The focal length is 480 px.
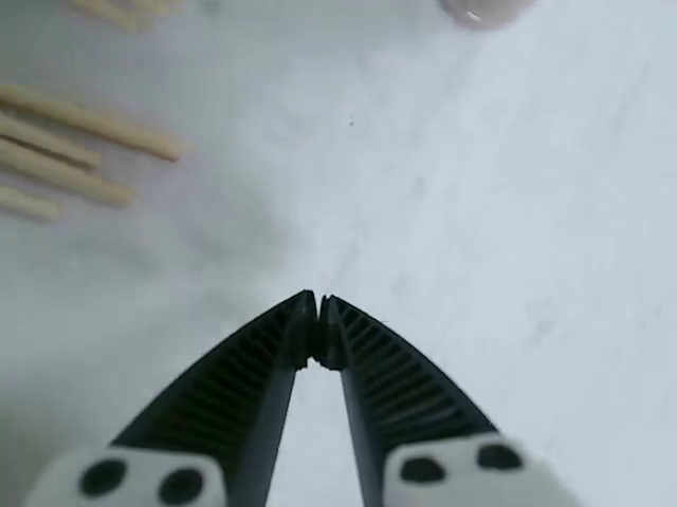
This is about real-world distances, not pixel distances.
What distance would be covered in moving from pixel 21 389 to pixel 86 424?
2.2cm

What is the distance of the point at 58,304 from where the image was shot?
0.15m

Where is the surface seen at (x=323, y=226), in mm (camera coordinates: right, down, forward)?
(-9, -10, 172)

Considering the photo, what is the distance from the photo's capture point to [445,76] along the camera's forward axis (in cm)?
18.3

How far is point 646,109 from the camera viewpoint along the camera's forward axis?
21.8cm

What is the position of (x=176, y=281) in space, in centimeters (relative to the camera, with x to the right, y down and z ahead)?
(-5.7, 0.9, 15.7)

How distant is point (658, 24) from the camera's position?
0.698 ft

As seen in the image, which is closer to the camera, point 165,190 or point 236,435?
point 236,435

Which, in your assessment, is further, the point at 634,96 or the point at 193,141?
the point at 634,96

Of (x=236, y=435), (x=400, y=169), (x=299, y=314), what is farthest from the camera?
(x=400, y=169)

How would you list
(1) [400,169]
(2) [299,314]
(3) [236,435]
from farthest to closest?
(1) [400,169] > (2) [299,314] > (3) [236,435]

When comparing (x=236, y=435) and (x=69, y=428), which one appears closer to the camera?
(x=236, y=435)

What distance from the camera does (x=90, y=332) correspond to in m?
0.15

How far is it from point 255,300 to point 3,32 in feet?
0.35

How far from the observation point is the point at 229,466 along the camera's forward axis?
8.1 centimetres

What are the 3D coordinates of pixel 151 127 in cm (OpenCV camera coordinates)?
(-6.1, -3.9, 14.9)

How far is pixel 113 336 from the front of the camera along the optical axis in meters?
0.15

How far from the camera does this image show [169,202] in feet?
0.50

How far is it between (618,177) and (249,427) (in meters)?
0.20

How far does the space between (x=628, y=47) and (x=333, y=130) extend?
0.467 feet

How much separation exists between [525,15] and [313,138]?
10.2 cm

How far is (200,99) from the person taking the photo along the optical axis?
15.3 centimetres

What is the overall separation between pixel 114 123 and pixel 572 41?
0.18m
